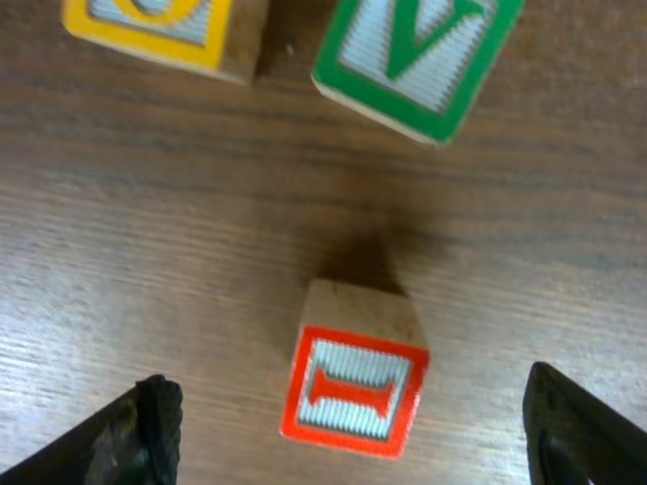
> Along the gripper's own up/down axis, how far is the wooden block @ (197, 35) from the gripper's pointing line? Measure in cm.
up: 7.1
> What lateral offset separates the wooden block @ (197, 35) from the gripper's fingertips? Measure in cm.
left: 2.5
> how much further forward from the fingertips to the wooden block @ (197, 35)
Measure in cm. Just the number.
1.9
